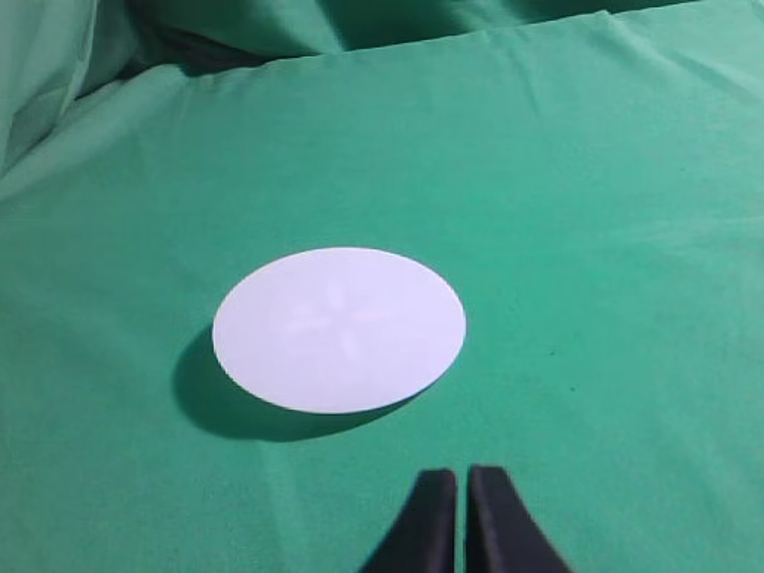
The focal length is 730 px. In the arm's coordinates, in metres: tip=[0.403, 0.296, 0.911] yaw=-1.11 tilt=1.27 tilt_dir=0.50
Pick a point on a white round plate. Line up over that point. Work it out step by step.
White round plate: pixel (340, 330)
Where the gripper would land: below the image
Error right in the image ≈ -0.068 m
Error up in the image ≈ 0.193 m
Image right, in the arm's axes = (cos(yaw), sin(yaw)) = (cos(-1.11), sin(-1.11)) = (0.445, -0.896)
Image up, in the arm's axes = (-sin(yaw), cos(yaw)) = (0.896, 0.445)
Move = error right × image right + error up × image up = -0.068 × (0.445, -0.896) + 0.193 × (0.896, 0.445) = (0.143, 0.147) m
Target = tip + move = (0.403, 0.296) + (0.143, 0.147) = (0.546, 0.443) m
Distance to move = √(0.143² + 0.147²) = 0.205 m
Lined up before moving (within 0.02 m)? 0.205 ≥ 0.02, so no
